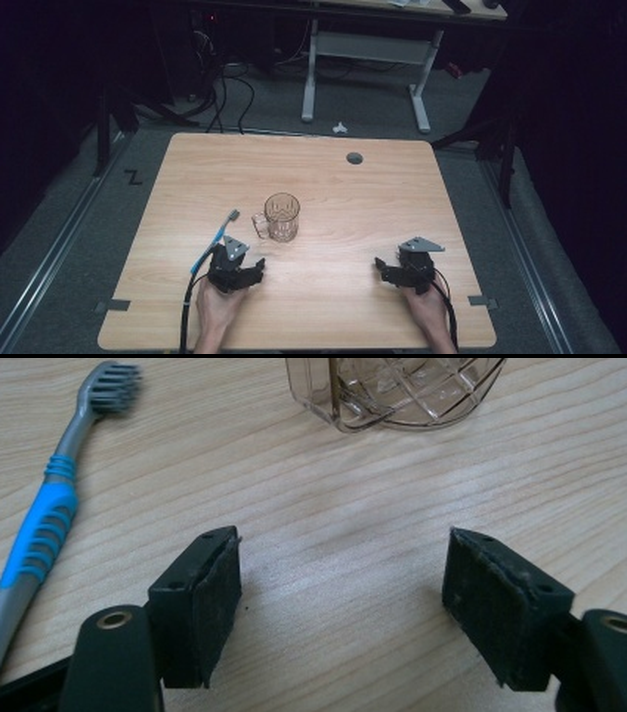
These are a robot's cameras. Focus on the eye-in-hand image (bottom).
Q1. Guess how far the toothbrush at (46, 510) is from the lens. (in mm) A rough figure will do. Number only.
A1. 106

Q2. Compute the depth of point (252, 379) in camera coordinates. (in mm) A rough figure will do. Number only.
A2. 156

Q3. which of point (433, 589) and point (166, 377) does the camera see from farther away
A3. point (166, 377)

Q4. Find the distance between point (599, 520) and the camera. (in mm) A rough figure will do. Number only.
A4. 122

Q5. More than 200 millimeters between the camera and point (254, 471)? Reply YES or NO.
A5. NO

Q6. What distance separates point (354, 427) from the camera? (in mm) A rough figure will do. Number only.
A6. 135

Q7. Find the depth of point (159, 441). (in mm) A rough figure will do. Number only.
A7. 137

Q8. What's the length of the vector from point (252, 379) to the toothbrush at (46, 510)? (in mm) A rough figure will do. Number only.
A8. 100

